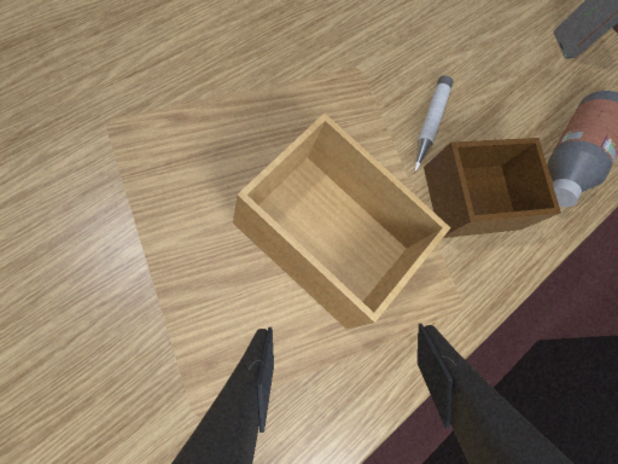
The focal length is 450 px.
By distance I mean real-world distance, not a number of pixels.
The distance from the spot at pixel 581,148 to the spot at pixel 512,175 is 7 cm.
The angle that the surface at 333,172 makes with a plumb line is 1°.
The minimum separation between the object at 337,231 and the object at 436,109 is 7 cm.
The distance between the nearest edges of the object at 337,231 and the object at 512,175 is 3 cm.
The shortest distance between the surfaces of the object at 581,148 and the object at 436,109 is 13 cm.
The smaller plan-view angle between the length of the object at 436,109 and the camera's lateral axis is 69°.
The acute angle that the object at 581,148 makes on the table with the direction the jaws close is 54°.
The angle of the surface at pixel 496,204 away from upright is 90°.
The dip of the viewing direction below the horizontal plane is 70°.
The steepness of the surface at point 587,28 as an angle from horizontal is 90°.
